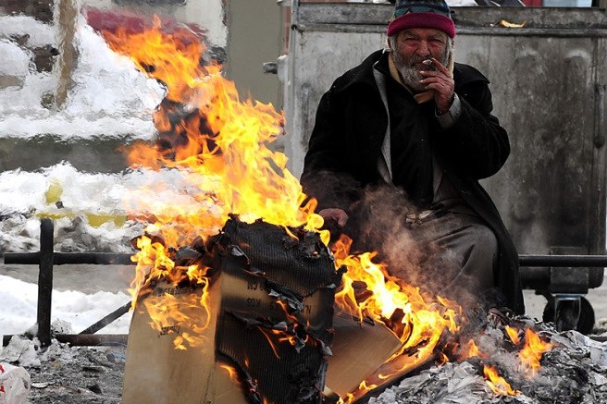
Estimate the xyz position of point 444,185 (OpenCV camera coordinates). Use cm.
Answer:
(60, -7, 1096)

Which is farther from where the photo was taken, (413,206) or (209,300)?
(413,206)

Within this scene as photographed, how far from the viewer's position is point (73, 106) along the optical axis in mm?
18984

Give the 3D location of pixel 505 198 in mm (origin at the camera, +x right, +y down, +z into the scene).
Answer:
(1110, -20, 14225)

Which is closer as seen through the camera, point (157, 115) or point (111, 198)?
point (157, 115)

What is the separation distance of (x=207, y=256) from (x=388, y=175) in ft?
6.65

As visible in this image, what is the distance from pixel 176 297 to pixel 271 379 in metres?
0.52

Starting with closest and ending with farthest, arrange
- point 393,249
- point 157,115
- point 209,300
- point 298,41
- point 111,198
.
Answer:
point 209,300 → point 393,249 → point 298,41 → point 157,115 → point 111,198

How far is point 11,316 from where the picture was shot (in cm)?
1482

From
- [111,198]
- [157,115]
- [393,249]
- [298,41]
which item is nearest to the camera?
[393,249]

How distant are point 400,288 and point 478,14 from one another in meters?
4.21

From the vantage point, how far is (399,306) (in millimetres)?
9997

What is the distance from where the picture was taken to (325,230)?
9.75 meters

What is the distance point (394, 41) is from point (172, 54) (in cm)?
94

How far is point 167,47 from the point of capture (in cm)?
1102

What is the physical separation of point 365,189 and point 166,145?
6091 mm

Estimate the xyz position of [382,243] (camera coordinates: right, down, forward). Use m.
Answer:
(0.33, 0.17, 10.69)

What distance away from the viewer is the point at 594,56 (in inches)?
557

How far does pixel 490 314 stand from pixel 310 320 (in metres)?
1.48

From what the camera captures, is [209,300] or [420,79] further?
[420,79]

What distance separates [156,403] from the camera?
8849 mm

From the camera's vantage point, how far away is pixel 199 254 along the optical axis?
9.01 metres

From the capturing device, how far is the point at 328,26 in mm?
14038
